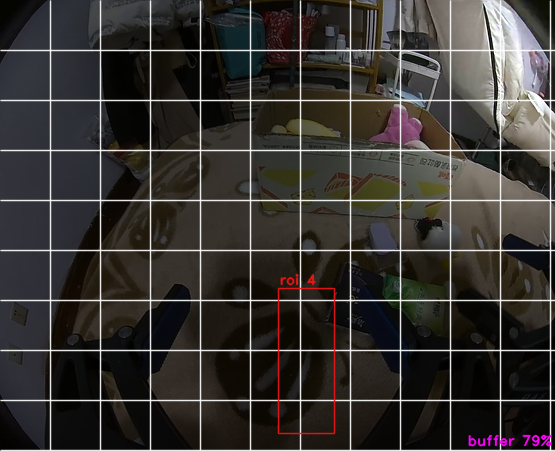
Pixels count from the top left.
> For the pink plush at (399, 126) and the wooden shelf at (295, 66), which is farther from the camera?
the wooden shelf
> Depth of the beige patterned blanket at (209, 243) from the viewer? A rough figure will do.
approximately 10 inches
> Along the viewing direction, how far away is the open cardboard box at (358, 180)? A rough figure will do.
approximately 8 inches
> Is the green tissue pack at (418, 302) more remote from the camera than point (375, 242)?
no
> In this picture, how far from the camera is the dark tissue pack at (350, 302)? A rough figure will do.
approximately 7 inches
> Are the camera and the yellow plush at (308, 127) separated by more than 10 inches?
no
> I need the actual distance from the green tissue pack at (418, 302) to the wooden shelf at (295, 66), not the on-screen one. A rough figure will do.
approximately 33 inches
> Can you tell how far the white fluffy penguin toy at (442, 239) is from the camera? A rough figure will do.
approximately 8 inches
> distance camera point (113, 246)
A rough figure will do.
approximately 10 inches
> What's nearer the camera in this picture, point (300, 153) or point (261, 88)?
point (300, 153)
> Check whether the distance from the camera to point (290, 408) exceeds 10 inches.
no
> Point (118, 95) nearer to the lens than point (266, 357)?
no
